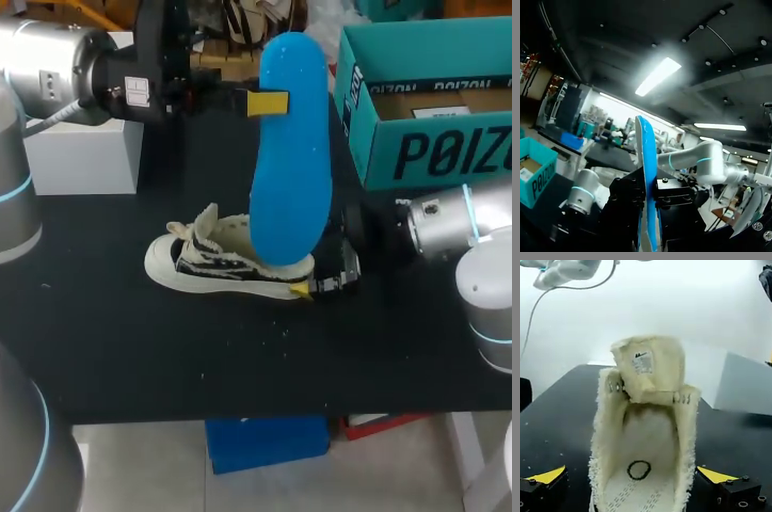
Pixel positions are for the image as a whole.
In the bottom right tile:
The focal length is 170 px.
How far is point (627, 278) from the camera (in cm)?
108.3
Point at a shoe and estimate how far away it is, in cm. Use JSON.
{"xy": [644, 453], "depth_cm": 19.7}
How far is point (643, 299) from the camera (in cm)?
118.4
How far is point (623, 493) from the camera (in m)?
0.138
